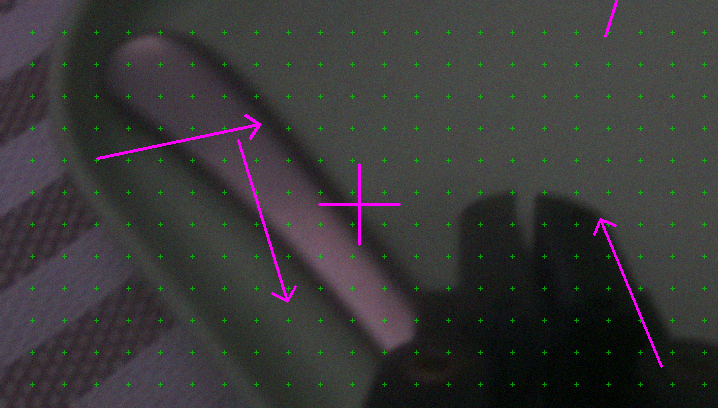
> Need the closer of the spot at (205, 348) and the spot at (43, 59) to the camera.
The spot at (205, 348)
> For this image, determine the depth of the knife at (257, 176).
12.0cm
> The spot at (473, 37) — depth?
12.8cm
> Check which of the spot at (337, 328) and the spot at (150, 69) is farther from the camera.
The spot at (150, 69)
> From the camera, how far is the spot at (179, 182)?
12.6cm
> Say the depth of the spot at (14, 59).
13.9cm
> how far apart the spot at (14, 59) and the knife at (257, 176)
5.4cm
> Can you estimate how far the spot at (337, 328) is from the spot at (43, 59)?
8.1cm
